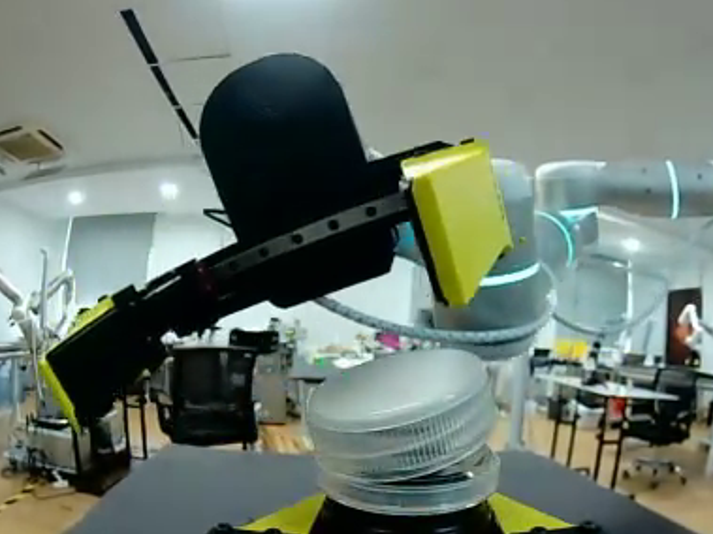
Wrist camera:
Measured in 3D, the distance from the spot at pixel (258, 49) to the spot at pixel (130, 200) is 2.7 metres.
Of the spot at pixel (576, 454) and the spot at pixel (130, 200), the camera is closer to the spot at pixel (576, 454).
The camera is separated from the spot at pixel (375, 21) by 1.7 metres.
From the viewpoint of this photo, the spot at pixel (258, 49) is 1.9 metres away.
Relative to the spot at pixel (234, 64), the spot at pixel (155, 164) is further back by 1.1 metres.
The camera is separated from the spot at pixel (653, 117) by 1.9 metres.
